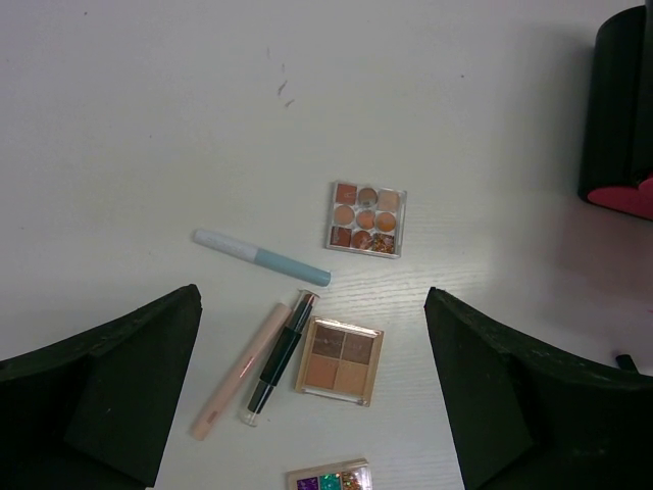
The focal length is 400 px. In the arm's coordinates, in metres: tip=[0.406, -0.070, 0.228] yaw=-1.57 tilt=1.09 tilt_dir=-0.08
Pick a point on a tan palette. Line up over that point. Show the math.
Tan palette: at (341, 351)
Going straight down, the gripper lands at: (285, 317)
Gap right in the picture ≈ 0.049 m
Gap up in the picture ≈ -0.030 m
Picture right, in the arm's axes = (cos(yaw), sin(yaw)) = (cos(-1.57), sin(-1.57)) = (0.001, -1.000)
Picture up, in the arm's axes = (-sin(yaw), cos(yaw)) = (1.000, 0.001)
Move = gap right · picture right + gap up · picture up = 0.049 · (0.001, -1.000) + (-0.030) · (1.000, 0.001) = (-0.030, -0.049) m
Goal = tip + move = (0.406, -0.070) + (-0.030, -0.049) = (0.376, -0.119) m
Distance to move = √((-0.030)² + (-0.049)²) = 0.057 m
Lined up before moving (within 0.02 m)? 0.057 ≥ 0.02, so no
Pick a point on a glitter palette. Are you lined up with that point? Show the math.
Glitter palette: at (350, 475)
Going straight down, the gripper lands at: (285, 317)
Gap right in the picture ≈ 0.057 m
Gap up in the picture ≈ -0.135 m
Picture right, in the arm's axes = (cos(yaw), sin(yaw)) = (cos(-1.57), sin(-1.57)) = (0.001, -1.000)
Picture up, in the arm's axes = (-sin(yaw), cos(yaw)) = (1.000, 0.001)
Move = gap right · picture right + gap up · picture up = 0.057 · (0.001, -1.000) + (-0.135) · (1.000, 0.001) = (-0.135, -0.057) m
Goal = tip + move = (0.406, -0.070) + (-0.135, -0.057) = (0.271, -0.127) m
Distance to move = √((-0.135)² + (-0.057)²) = 0.147 m
Lined up (within 0.02 m)? 0.147 ≥ 0.02, so no
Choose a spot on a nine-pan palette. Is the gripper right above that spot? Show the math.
Nine-pan palette: at (365, 214)
Going straight down, the gripper lands at: (285, 317)
Gap right in the picture ≈ 0.073 m
Gap up in the picture ≈ 0.094 m
Picture right, in the arm's axes = (cos(yaw), sin(yaw)) = (cos(-1.57), sin(-1.57)) = (0.001, -1.000)
Picture up, in the arm's axes = (-sin(yaw), cos(yaw)) = (1.000, 0.001)
Move = gap right · picture right + gap up · picture up = 0.073 · (0.001, -1.000) + 0.094 · (1.000, 0.001) = (0.094, -0.073) m
Goal = tip + move = (0.406, -0.070) + (0.094, -0.073) = (0.500, -0.143) m
Distance to move = √(0.094² + (-0.073)²) = 0.119 m
Lined up (within 0.02 m)? 0.119 ≥ 0.02, so no
